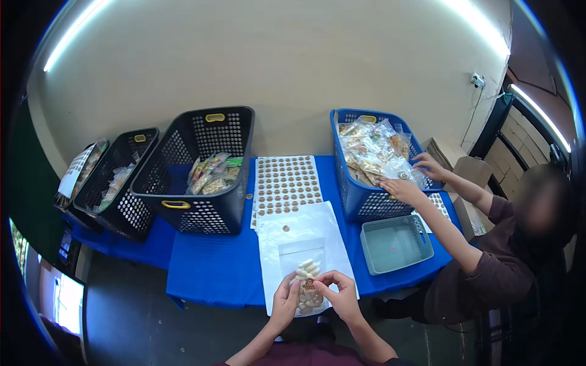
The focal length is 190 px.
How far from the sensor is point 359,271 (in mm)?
673

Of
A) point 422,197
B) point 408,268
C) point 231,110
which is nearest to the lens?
point 422,197

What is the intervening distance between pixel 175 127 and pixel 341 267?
1.009 meters

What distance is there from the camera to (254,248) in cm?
73.0

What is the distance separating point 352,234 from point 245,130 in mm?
721

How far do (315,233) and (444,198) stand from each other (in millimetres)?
964

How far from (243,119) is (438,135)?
209.4cm

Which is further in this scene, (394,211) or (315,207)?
(315,207)

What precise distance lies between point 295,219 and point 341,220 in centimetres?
21.0

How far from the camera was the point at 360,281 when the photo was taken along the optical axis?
2.088 feet

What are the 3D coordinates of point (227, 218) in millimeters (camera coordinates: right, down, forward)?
(-242, 115, 623)

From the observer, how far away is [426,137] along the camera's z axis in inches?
71.35

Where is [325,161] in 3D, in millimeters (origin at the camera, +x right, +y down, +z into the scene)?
(169, -144, 1074)

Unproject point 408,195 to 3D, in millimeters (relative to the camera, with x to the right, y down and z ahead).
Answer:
(342, 30, 495)

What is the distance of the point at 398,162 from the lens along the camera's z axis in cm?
81.6

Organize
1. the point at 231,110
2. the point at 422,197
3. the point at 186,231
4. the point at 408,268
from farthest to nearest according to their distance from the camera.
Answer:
the point at 231,110 > the point at 186,231 > the point at 408,268 > the point at 422,197

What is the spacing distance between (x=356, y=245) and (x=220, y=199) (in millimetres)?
581

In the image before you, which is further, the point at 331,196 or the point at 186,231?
the point at 331,196

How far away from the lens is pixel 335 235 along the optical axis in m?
0.785

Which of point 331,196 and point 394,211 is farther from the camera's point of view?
point 331,196

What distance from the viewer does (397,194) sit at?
0.533 m

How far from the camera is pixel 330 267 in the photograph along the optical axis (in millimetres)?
702

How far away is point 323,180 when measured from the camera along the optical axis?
3.274ft
